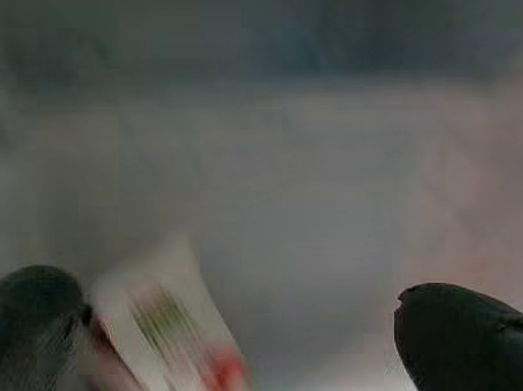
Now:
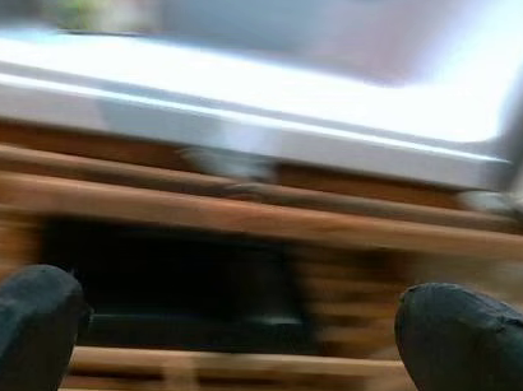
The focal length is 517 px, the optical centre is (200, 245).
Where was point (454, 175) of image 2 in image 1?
out of view
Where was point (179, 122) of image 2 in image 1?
out of view
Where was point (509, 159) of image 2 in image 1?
out of view
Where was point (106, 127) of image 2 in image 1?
out of view
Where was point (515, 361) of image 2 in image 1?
on the gripper
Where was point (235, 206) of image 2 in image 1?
out of view
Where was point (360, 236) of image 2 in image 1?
out of view
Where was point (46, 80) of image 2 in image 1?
out of view
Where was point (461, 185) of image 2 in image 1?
out of view
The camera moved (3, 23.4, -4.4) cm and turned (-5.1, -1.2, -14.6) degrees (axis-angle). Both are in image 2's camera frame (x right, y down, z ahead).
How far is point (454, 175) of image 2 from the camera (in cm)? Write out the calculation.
Same point in image 1: out of view, so can't triangulate
Depth by eye ≈ 34.3 cm
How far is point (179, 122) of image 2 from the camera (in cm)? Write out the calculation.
Same point in image 1: out of view, so can't triangulate
Depth by eye ≈ 29.6 cm
